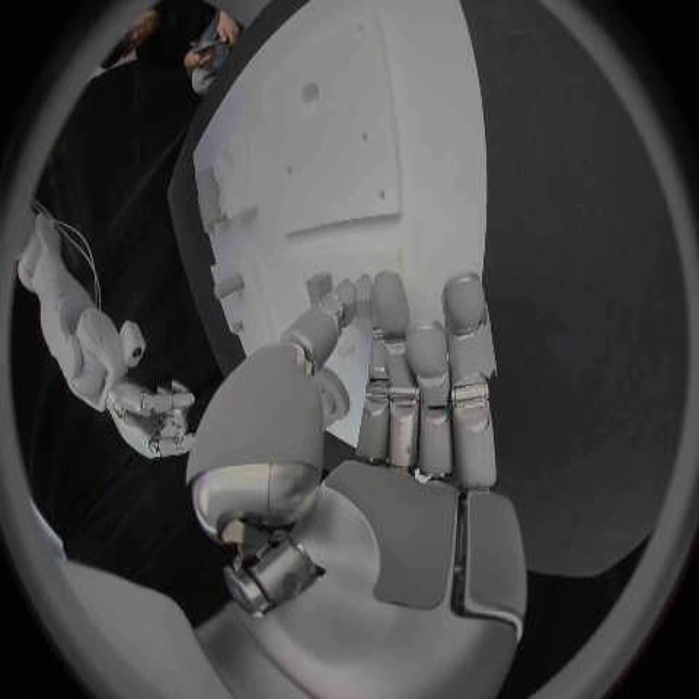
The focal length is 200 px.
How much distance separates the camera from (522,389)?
0.113m

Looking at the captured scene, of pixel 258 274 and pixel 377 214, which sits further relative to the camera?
pixel 258 274

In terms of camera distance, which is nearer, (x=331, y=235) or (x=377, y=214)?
(x=377, y=214)

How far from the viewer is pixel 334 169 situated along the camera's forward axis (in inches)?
4.48

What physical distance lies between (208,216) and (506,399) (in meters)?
0.354

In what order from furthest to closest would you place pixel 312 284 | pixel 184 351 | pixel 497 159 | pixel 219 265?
pixel 184 351
pixel 219 265
pixel 312 284
pixel 497 159

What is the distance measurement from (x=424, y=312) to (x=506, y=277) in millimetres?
59

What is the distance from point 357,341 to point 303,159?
13.2cm

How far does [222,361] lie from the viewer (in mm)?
583

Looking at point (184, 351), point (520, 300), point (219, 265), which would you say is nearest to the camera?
point (520, 300)

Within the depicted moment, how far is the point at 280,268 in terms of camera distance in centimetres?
19.1

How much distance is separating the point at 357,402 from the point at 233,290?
0.190 m

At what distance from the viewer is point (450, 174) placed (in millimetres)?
87

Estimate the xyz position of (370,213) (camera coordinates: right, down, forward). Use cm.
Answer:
(1.1, -7.0, 11.6)

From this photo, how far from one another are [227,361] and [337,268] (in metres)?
0.537

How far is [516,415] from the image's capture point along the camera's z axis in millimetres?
123

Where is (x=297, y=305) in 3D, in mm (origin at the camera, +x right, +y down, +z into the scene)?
(-57, -36, 198)

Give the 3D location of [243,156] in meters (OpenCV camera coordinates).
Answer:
(-0.111, -0.156, 0.145)

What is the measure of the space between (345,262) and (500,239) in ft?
0.346

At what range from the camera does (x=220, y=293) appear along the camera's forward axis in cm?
20.7

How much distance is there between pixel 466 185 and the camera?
86mm

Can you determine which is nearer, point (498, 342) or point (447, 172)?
point (447, 172)

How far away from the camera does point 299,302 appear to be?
0.636 ft
